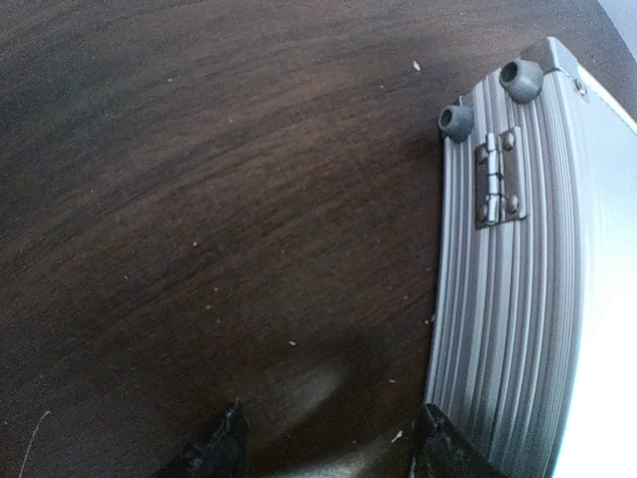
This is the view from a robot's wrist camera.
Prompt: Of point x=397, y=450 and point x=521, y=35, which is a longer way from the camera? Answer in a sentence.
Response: Comparing how far point x=397, y=450 and point x=521, y=35 are from the camera, the farther is point x=521, y=35.

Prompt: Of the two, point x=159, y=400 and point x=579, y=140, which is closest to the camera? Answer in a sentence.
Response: In the comparison between point x=159, y=400 and point x=579, y=140, the closer to the camera is point x=579, y=140.

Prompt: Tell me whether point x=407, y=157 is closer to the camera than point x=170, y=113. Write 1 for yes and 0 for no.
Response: 0

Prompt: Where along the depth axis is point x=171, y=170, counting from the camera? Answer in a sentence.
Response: The range from the camera to point x=171, y=170 is 3.9 inches.

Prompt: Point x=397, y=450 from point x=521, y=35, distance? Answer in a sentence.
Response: Point x=397, y=450 and point x=521, y=35 sit about 10.4 inches from each other.

